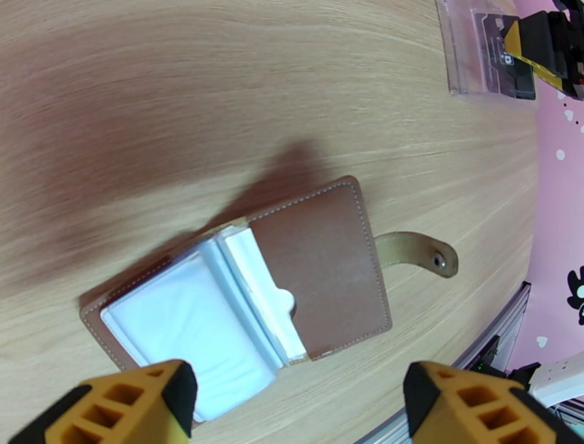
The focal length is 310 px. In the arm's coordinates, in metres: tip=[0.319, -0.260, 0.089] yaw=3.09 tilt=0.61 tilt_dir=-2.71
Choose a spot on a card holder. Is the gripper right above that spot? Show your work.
Card holder: pixel (214, 304)
Where the gripper would land: (225, 301)
Offset right in the image ≈ -0.006 m
Offset up in the image ≈ 0.001 m
Image right, in the arm's axes = (cos(yaw), sin(yaw)) = (cos(3.09), sin(3.09)) = (-0.999, 0.052)
Image up, in the arm's axes = (-sin(yaw), cos(yaw)) = (-0.052, -0.999)
Move = offset right * image right + offset up * image up = -0.006 * (-0.999, 0.052) + 0.001 * (-0.052, -0.999) = (0.006, -0.001) m
New position = tip + move = (0.319, -0.260) + (0.006, -0.001) = (0.325, -0.261) m
Distance to move = sqrt(0.006^2 + (-0.001)^2) = 0.006 m
Lined up (within 0.02 m)? 0.006 < 0.02, so yes
